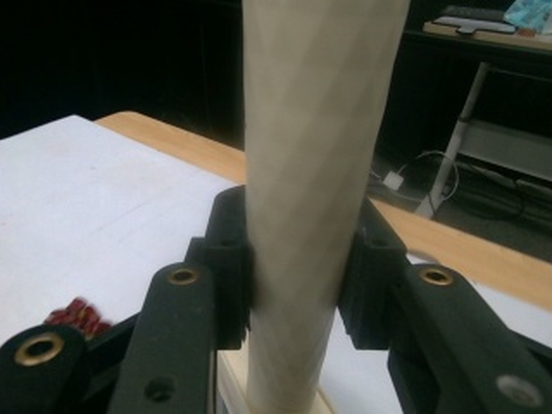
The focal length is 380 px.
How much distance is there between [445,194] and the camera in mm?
1567

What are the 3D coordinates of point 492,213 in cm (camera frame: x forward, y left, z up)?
(162.2, -91.3, -2.5)

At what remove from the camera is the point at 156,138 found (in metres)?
0.564

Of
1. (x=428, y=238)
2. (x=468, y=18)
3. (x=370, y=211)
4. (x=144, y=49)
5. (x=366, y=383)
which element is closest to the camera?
(x=370, y=211)

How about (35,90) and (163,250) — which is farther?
(35,90)

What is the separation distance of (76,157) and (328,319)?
47.5cm

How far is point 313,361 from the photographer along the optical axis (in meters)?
0.100

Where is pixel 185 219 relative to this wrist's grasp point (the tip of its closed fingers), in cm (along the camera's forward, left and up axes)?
(27.1, 9.7, -0.7)

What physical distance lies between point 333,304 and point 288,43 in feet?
0.198

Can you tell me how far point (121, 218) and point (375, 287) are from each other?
0.351 metres

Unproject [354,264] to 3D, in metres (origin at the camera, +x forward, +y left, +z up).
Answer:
(0.082, -0.017, -0.012)

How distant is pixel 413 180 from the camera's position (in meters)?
1.719

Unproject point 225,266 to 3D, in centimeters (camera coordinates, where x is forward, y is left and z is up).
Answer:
(7.8, 1.1, -1.2)

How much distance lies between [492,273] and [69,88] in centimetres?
134.4

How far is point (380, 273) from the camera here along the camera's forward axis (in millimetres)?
78

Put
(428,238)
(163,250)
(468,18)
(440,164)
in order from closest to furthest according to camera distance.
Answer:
(163,250), (428,238), (468,18), (440,164)

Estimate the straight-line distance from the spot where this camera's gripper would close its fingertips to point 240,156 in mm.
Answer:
435

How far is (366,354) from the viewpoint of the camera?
271mm

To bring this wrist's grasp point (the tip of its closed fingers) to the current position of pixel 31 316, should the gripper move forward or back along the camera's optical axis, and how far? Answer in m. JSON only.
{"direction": "forward", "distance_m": 0.163}

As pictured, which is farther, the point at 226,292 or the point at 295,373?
the point at 295,373

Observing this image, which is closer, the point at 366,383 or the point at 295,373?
the point at 295,373

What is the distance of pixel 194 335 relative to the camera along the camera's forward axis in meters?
0.056

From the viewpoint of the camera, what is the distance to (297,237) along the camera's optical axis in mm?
73

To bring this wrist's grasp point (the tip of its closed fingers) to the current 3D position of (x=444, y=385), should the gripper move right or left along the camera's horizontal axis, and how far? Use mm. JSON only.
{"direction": "right", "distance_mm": 21}

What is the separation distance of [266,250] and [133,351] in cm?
3.3

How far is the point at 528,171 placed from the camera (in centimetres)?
144.2

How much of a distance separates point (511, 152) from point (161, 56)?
4.695 feet
